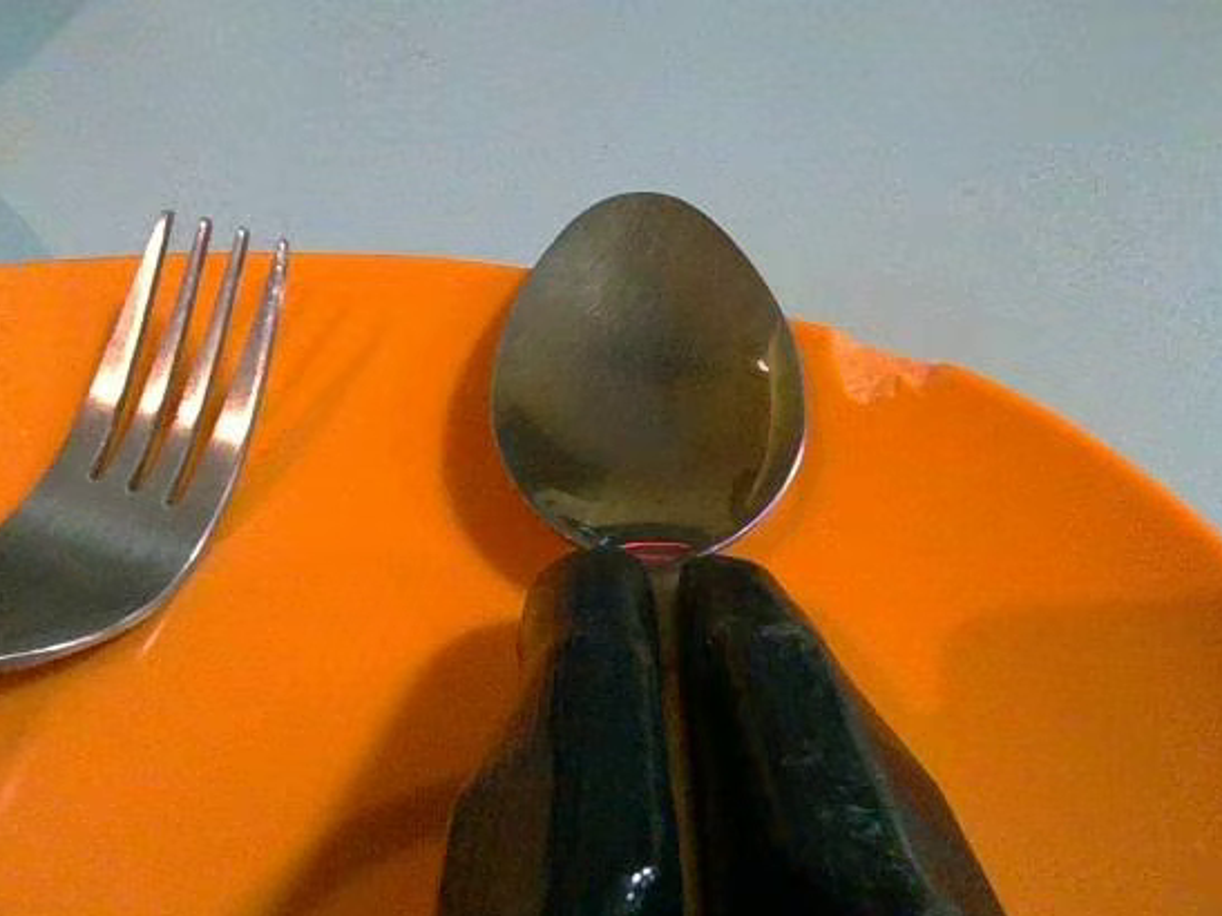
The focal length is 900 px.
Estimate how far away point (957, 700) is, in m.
0.104
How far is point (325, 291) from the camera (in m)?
0.127
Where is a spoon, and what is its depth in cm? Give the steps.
Position in the image: (648, 369)
Edge pixels: (530, 271), (767, 508)
Size in pixels = √((767 − 530)² + (508 − 271)²) = 335 px
Actual size ≈ 4.5 cm
Depth = focal length × actual size / size in pixels = 900 × 4.5 / 335 = 12.1 cm
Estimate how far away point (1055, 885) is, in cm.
9.3
